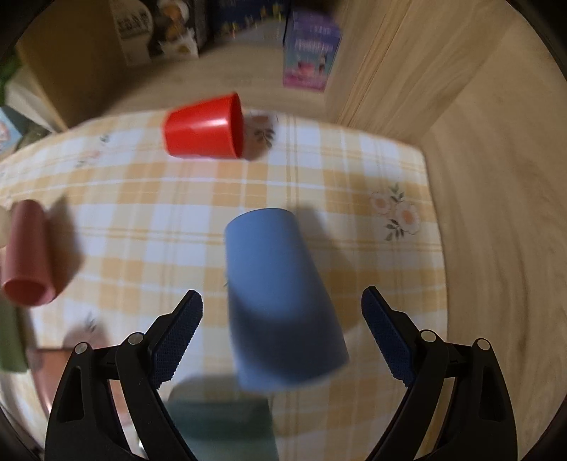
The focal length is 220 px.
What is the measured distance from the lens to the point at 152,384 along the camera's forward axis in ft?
0.16

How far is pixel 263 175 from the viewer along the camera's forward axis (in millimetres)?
195

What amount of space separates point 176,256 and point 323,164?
159 millimetres

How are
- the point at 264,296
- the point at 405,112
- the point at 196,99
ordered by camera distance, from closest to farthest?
the point at 264,296, the point at 405,112, the point at 196,99

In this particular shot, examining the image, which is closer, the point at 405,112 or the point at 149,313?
the point at 149,313

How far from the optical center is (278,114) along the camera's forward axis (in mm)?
222

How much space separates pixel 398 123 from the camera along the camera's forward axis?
0.727ft

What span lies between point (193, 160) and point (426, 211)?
0.831 ft

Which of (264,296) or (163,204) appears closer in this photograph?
(264,296)

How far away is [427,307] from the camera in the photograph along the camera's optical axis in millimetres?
171

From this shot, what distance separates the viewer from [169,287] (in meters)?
0.15

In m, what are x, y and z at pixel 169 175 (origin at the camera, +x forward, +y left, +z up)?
(0.185, 0.106, 0.058)

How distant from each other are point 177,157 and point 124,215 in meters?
0.08

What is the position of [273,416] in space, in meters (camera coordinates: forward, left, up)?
(0.130, 0.006, -0.142)

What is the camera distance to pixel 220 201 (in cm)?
18.2

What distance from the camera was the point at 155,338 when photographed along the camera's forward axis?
6.8 centimetres

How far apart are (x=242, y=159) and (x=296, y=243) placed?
11.7cm
